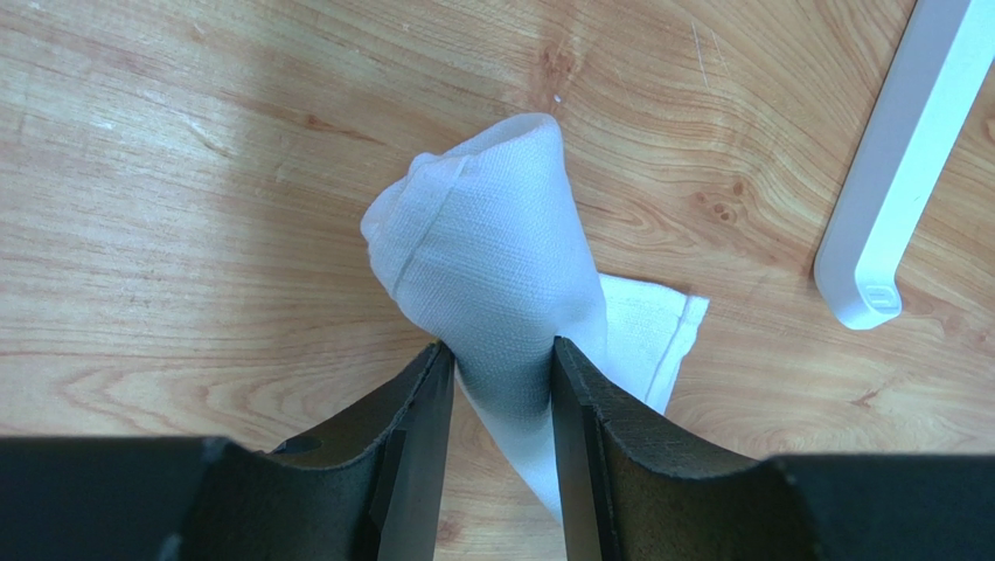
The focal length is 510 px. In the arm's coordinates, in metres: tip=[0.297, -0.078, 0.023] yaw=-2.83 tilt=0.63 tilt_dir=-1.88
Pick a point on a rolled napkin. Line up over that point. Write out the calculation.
Rolled napkin: pixel (491, 269)
Where the gripper would land: (501, 347)
Gap right in the picture ≈ -0.008 m
Gap up in the picture ≈ 0.030 m
Picture right, in the arm's axes = (cos(yaw), sin(yaw)) = (cos(-2.83), sin(-2.83)) = (-0.952, -0.307)
Picture up, in the arm's axes = (-sin(yaw), cos(yaw)) = (0.307, -0.952)
Move = gap right * picture right + gap up * picture up = -0.008 * (-0.952, -0.307) + 0.030 * (0.307, -0.952) = (0.017, -0.026) m
New position = tip + move = (0.297, -0.078) + (0.017, -0.026) = (0.314, -0.104) m
Length of the move = sqrt(0.017^2 + (-0.026)^2) = 0.031 m
Already lined up (within 0.02 m)? 0.031 >= 0.02, so no
